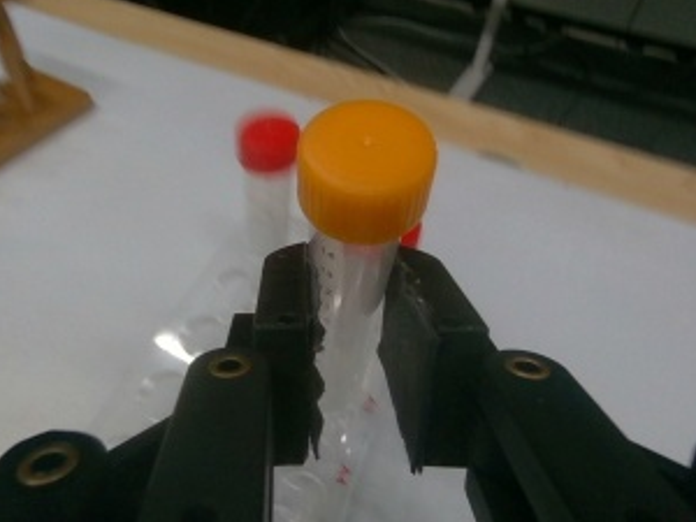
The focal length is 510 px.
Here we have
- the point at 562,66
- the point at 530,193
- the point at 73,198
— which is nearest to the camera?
the point at 73,198

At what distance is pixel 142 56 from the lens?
0.421 metres

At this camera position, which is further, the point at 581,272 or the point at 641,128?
the point at 641,128

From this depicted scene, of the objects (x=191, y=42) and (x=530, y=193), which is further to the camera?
(x=191, y=42)

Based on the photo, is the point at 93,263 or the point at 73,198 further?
the point at 73,198

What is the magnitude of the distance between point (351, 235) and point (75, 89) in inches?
14.66

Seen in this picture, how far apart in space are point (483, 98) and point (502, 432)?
1.650 m

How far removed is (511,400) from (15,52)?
0.376 metres

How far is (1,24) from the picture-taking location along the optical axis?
0.314 meters

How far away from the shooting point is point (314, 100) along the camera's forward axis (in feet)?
1.314

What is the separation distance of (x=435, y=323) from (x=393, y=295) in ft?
0.057

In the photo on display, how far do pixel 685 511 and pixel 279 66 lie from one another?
1.561ft

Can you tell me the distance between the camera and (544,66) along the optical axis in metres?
1.754

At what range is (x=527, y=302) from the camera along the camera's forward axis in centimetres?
28.9

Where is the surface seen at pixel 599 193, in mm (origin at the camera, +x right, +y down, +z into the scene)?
(169, -45, 358)

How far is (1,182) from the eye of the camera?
0.305 meters

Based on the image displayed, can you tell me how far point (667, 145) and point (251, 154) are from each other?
1.653 meters

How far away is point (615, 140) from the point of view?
1.496 metres

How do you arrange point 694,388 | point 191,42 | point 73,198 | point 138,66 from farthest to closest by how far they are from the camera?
point 191,42, point 138,66, point 73,198, point 694,388

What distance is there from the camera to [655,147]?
148.9 centimetres

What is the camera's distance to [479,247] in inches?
12.35

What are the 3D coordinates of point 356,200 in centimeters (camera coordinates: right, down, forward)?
(0.1, -0.7, 6.0)

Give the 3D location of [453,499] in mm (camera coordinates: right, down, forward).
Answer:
(44, 100, 215)
